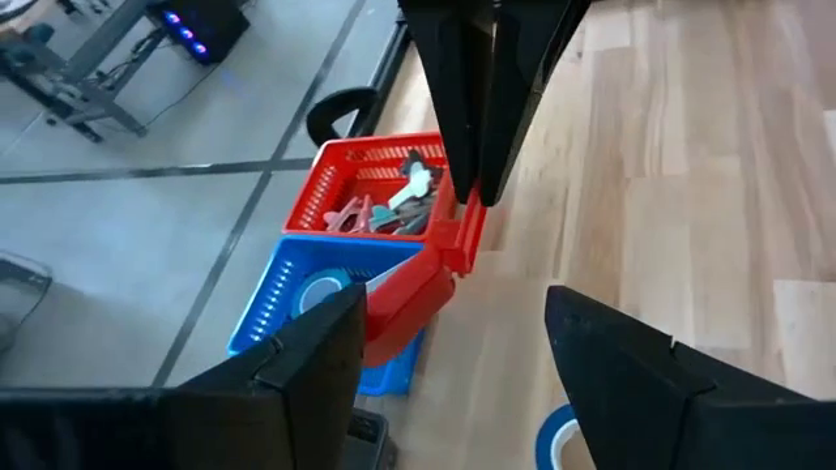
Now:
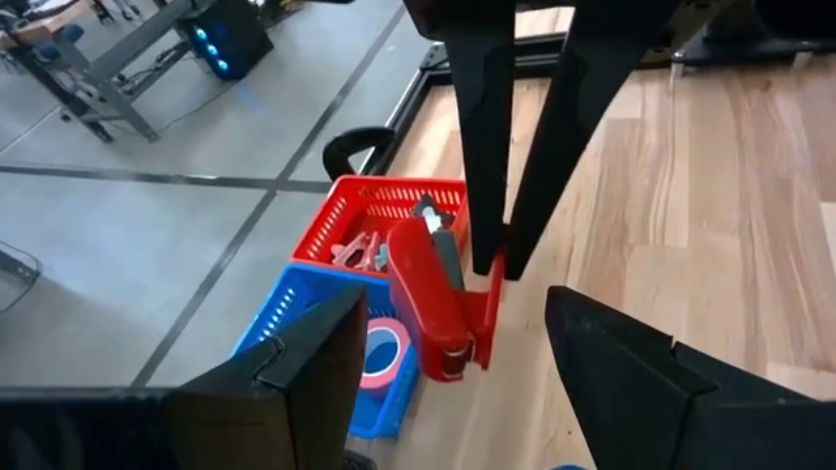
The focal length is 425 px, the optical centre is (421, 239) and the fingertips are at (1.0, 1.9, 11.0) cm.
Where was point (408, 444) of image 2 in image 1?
[418, 399]
